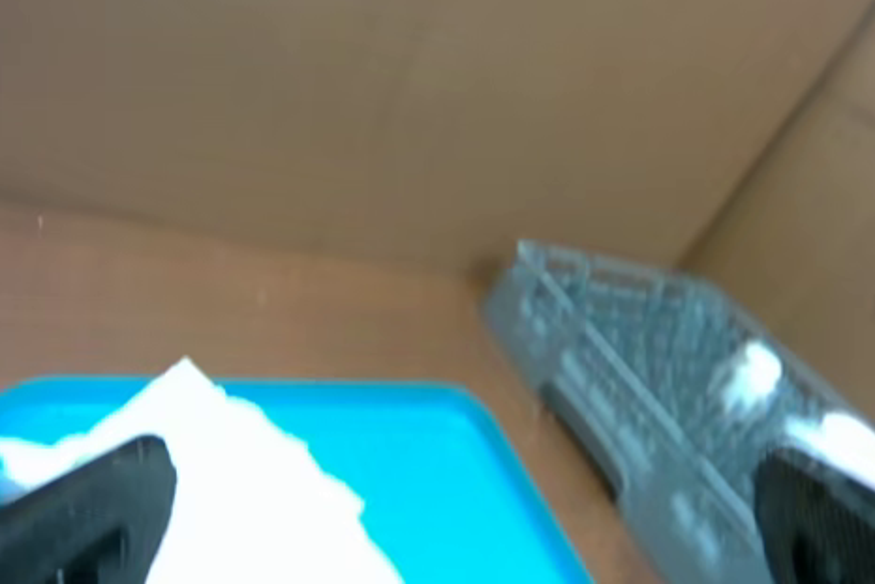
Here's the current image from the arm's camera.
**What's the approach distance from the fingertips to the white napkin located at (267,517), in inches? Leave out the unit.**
8.0

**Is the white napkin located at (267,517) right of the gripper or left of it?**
left

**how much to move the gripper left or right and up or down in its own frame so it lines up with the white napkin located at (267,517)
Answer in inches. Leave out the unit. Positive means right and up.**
(-5.1, -10.0)

